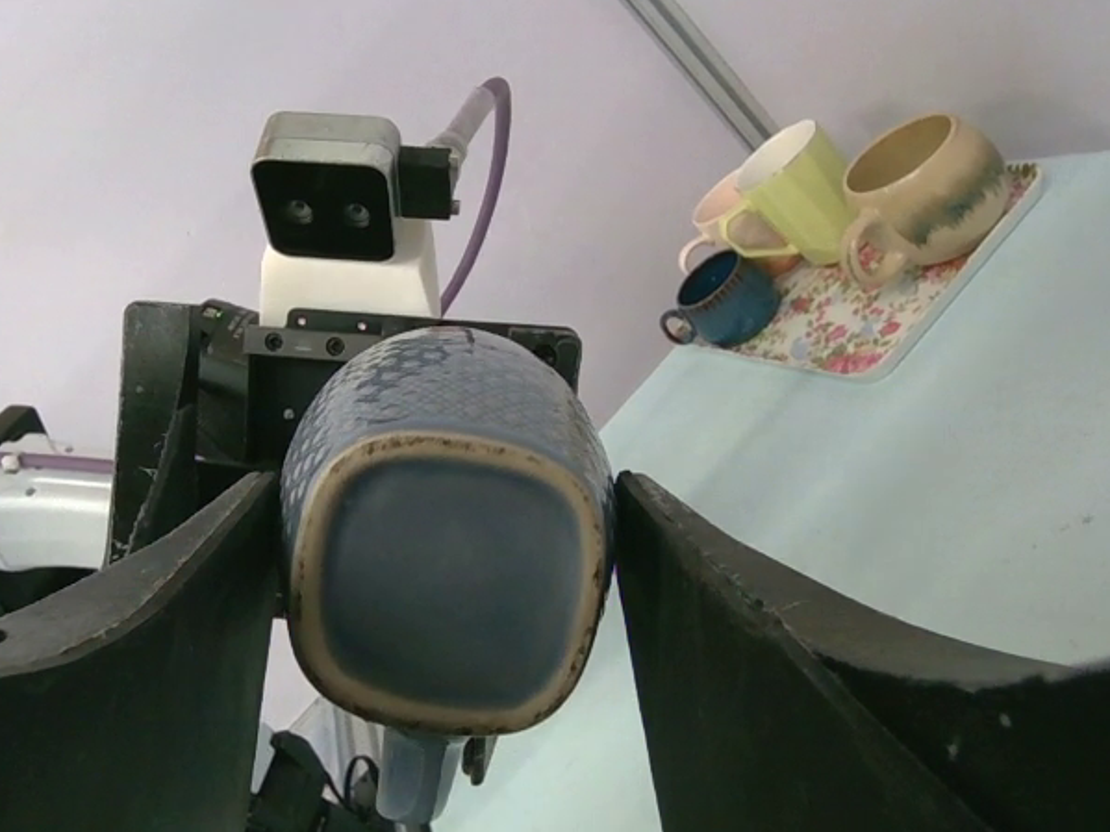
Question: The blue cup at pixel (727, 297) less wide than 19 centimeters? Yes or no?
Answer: yes

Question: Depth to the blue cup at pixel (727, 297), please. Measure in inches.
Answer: 28.3 inches

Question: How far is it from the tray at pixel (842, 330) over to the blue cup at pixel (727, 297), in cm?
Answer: 10.7 centimeters

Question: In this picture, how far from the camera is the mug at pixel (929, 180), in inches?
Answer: 21.7 inches

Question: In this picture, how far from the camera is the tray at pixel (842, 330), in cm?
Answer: 64.6 centimeters

